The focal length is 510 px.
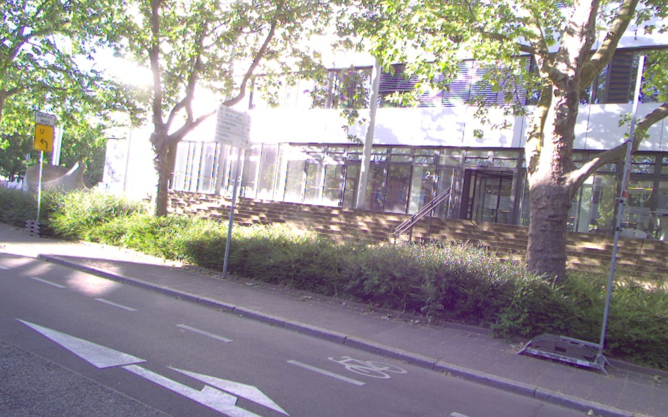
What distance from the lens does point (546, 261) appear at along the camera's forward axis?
26.8 feet

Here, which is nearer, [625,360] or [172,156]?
[625,360]

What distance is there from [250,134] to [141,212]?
244 inches

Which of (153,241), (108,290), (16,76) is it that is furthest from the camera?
(16,76)

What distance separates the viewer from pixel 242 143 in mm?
11207

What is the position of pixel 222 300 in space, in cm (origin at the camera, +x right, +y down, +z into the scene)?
(-193, 155, 895)

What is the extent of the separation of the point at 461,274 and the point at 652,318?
2848 mm

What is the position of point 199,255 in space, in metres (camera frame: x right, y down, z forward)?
(-3.13, 1.08, 12.08)

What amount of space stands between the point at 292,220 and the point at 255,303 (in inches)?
444

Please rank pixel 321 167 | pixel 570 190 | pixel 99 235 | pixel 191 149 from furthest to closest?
pixel 191 149, pixel 321 167, pixel 99 235, pixel 570 190

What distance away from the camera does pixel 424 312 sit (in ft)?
28.1

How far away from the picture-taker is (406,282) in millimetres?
9157

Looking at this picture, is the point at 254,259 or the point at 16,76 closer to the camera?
the point at 254,259

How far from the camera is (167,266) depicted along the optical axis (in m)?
12.3

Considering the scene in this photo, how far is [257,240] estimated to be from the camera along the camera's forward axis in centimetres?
1164

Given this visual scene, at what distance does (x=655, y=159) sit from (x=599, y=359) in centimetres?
1908

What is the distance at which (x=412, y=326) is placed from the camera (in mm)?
8340

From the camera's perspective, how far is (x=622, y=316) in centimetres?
719

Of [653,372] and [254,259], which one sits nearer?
[653,372]

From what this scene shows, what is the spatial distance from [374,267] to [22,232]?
12.7 metres

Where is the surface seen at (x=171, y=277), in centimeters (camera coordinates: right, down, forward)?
(-338, 139, 1078)

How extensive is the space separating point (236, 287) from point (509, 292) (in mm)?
5311

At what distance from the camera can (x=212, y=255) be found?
11790 millimetres
